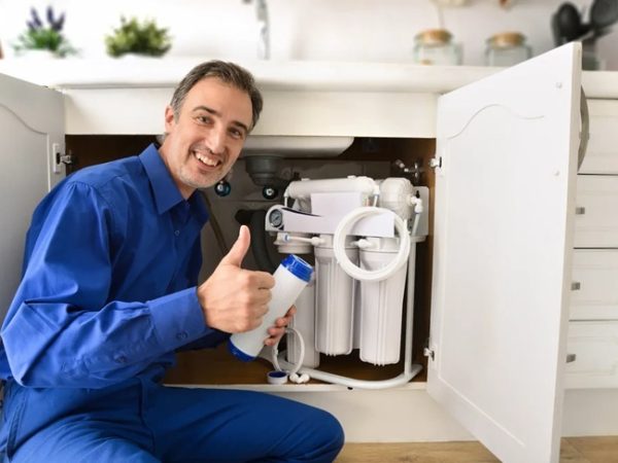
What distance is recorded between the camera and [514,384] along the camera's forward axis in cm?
85

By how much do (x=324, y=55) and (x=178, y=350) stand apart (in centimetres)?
88

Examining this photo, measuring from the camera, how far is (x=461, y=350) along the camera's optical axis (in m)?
1.02

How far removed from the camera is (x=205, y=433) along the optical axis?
1010mm

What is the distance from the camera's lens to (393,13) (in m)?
1.40

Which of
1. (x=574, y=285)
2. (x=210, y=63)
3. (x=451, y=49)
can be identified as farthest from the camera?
(x=451, y=49)

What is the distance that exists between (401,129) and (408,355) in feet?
1.71

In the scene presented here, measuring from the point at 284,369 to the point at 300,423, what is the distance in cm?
19

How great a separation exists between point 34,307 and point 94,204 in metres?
0.17

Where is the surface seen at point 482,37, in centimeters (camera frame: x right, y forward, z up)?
(49, 142, 55)

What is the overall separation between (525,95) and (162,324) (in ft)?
2.16

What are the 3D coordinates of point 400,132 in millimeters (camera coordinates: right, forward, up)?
(205, 1137, 223)

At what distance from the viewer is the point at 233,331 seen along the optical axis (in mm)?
768

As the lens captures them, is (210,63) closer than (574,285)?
Yes

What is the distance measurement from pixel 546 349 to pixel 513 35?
969mm

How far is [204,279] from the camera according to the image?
162 centimetres

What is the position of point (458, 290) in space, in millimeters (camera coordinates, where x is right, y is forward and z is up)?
(303, 1024, -120)

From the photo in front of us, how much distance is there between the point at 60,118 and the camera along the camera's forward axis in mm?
1101

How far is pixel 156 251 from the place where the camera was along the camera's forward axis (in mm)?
895

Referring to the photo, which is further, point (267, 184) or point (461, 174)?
point (267, 184)

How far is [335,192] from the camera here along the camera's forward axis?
114 centimetres

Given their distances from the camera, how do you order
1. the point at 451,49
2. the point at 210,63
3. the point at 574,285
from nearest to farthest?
the point at 210,63
the point at 574,285
the point at 451,49

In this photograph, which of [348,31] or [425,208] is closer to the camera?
[425,208]
